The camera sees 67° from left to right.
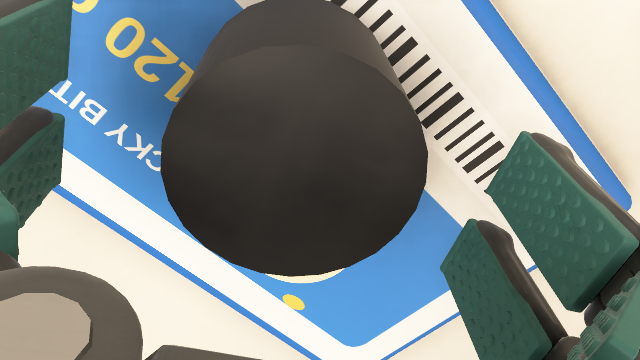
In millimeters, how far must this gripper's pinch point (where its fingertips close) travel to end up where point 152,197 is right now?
67

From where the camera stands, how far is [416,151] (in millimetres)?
106

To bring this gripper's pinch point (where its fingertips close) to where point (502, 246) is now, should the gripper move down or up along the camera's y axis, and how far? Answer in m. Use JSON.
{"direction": "down", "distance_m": 0.025}

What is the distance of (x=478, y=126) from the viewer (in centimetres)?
16.0

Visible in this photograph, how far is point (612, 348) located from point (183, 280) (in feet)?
0.58

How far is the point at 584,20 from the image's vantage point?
0.514 feet

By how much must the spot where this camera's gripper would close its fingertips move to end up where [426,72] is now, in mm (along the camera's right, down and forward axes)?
(41, -27, 21)

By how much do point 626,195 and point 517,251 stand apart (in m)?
0.04

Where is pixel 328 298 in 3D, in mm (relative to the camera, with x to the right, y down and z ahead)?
(3, 49, 199)

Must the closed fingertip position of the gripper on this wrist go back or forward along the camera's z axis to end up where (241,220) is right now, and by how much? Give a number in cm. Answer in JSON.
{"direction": "back", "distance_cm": 1.8}

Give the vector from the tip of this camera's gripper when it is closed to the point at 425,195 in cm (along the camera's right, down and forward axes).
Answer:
(4.6, 1.2, 4.5)

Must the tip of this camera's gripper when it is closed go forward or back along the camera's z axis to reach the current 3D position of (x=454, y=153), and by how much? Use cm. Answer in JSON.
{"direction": "forward", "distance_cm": 3.6}

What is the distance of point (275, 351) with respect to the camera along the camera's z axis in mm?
236

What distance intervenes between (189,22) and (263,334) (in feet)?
0.49

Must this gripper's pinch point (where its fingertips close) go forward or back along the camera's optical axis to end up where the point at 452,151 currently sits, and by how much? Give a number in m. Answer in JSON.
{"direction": "forward", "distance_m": 0.036}

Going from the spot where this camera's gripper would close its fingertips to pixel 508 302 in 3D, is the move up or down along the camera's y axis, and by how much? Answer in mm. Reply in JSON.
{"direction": "down", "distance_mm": 36}

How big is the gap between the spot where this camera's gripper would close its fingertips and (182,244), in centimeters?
7.5

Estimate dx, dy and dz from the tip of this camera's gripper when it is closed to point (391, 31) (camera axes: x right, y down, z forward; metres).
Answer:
(0.029, -0.037, 0.014)

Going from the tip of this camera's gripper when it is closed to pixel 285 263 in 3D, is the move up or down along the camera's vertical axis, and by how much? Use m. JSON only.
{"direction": "down", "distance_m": 0.027}

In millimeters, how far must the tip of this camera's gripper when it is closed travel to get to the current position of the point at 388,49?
46
